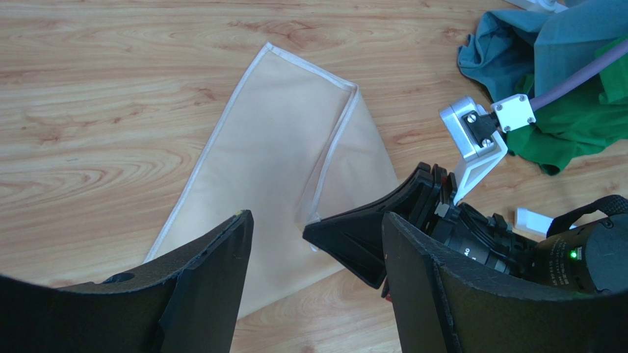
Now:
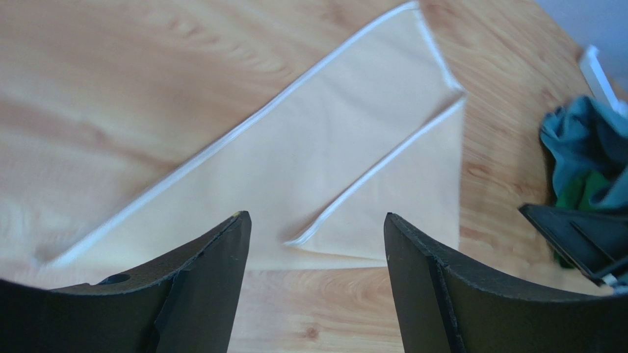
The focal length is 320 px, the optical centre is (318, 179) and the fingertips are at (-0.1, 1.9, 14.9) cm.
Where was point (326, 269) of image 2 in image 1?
[297, 291]
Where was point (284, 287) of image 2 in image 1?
[263, 324]
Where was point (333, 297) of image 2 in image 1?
[314, 312]
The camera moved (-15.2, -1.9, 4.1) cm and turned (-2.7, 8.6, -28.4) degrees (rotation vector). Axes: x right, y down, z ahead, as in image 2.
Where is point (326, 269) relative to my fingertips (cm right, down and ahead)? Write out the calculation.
In image 1: (297, 291)
Lens distortion: small
Without the rotation = (297, 291) rotated by (2.7, -8.6, 28.4) degrees = (202, 243)
Disparity in x = 202 - 326 = -124 px
Pixels from centre = 202 - 318 = -116 px
Depth = (focal length * move right - pixels from centre * move ahead) / disparity = (320 * (-15.2) - (-116) * 4.1) / (-124) = (-4864 - (-475.6)) / (-124) = -4388.4 / (-124) = 35.4 cm
Right of the camera = (x - centre x) * depth / focal length = (326 - 318) * 35.4 / 320 = 0.9 cm
Down from the camera = (y - centre y) * depth / focal length = (269 - 179) * 35.4 / 320 = 10.0 cm
Offset = (right, down, depth) - fingertips = (0.9, 10.0, 35.4) - (-0.1, 1.9, 14.9) = (1.0, 8.1, 20.5) cm
Would closing now pinch that exact spot? no
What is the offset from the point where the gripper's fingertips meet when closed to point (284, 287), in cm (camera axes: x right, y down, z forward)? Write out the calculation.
In image 1: (263, 324)
Lens distortion: small
Without the rotation = (263, 324) rotated by (2.7, -8.6, 28.4) degrees = (153, 257)
Disparity in x = 153 - 284 = -131 px
Pixels from centre = 153 - 318 = -165 px
Depth = (focal length * move right - pixels from centre * move ahead) / disparity = (320 * (-15.2) - (-165) * 4.1) / (-131) = (-4864 - (-676.5)) / (-131) = -4187.5 / (-131) = 32.0 cm
Right of the camera = (x - centre x) * depth / focal length = (284 - 318) * 32.0 / 320 = -3.4 cm
Down from the camera = (y - centre y) * depth / focal length = (287 - 179) * 32.0 / 320 = 10.8 cm
Offset = (right, down, depth) - fingertips = (-3.4, 10.8, 32.0) - (-0.1, 1.9, 14.9) = (-3.3, 8.9, 17.1) cm
Would closing now pinch that exact spot? no
